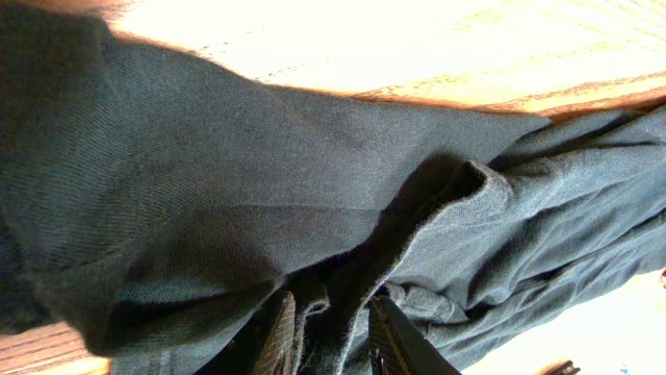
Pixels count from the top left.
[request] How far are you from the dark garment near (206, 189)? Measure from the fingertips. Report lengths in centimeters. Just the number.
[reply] 5.1
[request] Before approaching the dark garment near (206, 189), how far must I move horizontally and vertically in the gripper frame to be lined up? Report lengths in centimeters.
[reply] left 3.7, up 2.7
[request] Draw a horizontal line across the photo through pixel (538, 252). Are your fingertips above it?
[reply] no
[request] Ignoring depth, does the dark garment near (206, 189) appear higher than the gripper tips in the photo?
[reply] yes
